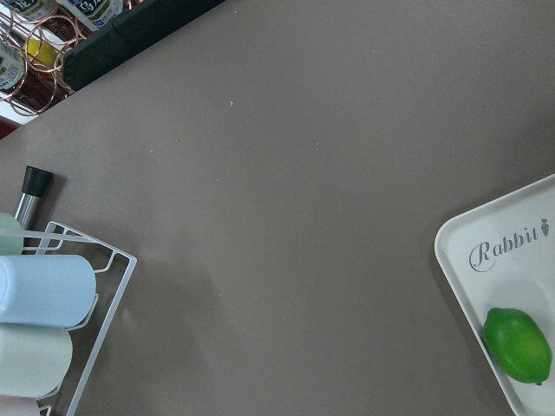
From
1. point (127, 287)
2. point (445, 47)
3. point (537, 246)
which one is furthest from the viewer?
point (127, 287)

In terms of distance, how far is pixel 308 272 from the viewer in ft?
1.486

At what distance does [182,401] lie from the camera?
0.462 meters

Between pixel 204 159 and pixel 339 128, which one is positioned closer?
pixel 339 128

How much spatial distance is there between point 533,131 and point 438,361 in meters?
0.261

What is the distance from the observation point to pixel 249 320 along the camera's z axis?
0.459 metres

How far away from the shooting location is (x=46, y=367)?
0.388 m

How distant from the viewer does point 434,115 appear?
44.8cm

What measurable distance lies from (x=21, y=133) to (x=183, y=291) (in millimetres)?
332

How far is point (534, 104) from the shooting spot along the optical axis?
428 millimetres

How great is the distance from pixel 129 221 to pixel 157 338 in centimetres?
14.8

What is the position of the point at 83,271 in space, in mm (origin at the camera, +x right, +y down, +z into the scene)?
(-196, 62, 408)

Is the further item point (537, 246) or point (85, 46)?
point (85, 46)

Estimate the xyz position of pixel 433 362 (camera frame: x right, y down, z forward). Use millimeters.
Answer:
(159, 156, 413)

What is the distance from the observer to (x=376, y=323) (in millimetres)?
430

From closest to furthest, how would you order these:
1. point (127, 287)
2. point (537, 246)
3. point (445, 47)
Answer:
point (537, 246)
point (445, 47)
point (127, 287)

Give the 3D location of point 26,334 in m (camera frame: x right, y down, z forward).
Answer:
(-0.235, 0.116, 0.375)

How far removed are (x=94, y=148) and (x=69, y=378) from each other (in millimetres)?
292

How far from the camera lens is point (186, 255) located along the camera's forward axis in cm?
48.7

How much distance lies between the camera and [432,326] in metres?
0.418

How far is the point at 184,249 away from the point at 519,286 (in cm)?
36.8

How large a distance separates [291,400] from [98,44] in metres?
0.487

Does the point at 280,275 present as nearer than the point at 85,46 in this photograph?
Yes
